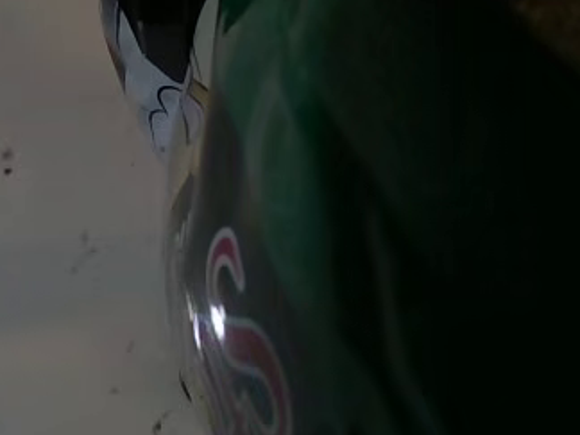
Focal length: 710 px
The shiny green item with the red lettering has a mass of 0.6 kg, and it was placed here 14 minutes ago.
Prompt: Tell me the distance from the viewpoint to the spot at (435, 13). Report lengths in mm.
Response: approx. 65 mm

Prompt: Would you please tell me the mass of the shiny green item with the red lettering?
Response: The shiny green item has a mass of 0.6 kg.

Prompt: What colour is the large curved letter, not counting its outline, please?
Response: Red or dark pink.

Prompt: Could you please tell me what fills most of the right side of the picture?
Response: It is a dark green, shiny item that looks like plastic packaging, mostly in shadow.

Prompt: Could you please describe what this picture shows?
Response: It is a dim close-up of a shiny, dark green plastic-looking item with part of a red letter on it, in front of a pale, speckled surface.

